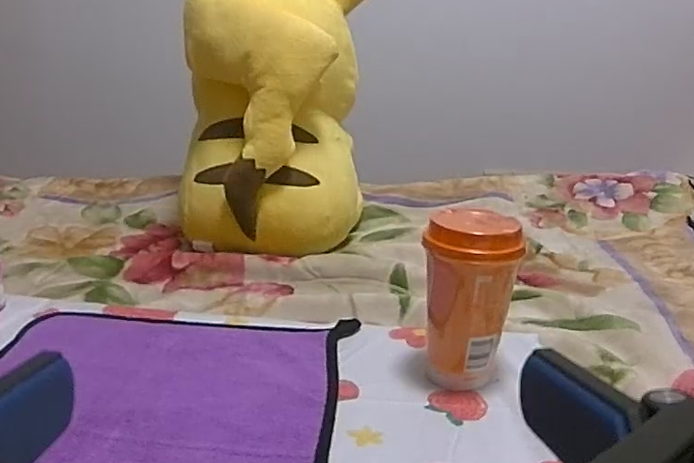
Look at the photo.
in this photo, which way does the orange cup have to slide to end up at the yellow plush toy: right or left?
left
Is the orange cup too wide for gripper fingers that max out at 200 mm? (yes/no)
No
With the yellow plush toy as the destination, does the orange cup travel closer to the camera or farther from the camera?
farther
